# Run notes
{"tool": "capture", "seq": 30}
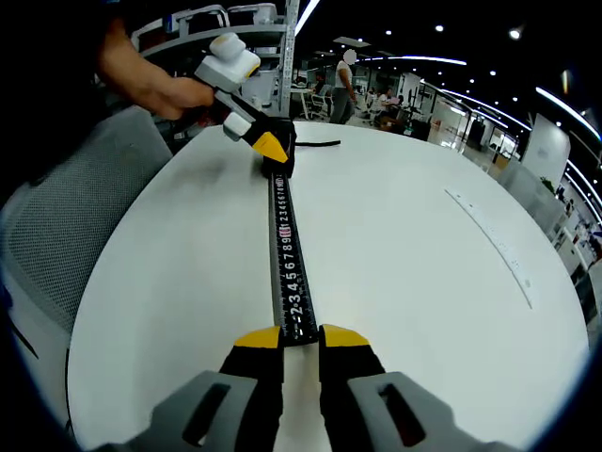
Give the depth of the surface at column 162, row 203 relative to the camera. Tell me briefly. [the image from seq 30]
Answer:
Looks like 0.7 feet.
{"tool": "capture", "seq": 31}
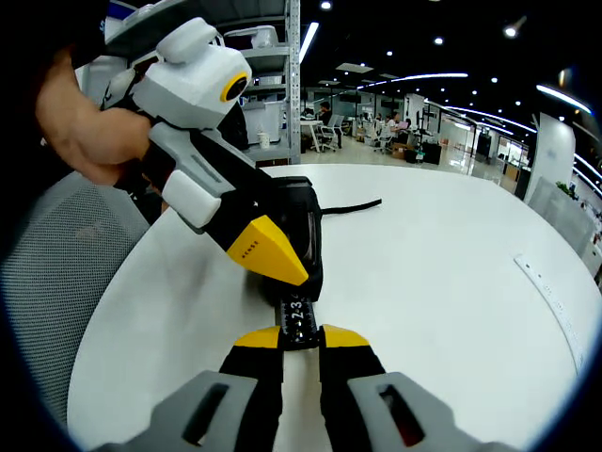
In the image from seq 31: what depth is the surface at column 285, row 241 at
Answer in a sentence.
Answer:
Its depth is about 0.4 feet.
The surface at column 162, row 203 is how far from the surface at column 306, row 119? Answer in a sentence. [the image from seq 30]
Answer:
I'd say 14.4 feet.
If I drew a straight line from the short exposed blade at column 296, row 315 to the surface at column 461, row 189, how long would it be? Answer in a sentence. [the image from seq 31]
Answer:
I'd say 1.8 feet.
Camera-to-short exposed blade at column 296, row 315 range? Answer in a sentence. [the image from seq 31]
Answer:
I'd say 0.4 feet.
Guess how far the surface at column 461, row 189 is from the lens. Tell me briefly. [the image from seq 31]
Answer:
Maybe 1.4 feet.
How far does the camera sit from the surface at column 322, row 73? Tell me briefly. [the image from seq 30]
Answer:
Close to 13.8 feet.
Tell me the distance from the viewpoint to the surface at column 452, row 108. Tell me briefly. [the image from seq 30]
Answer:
Close to 12.0 feet.
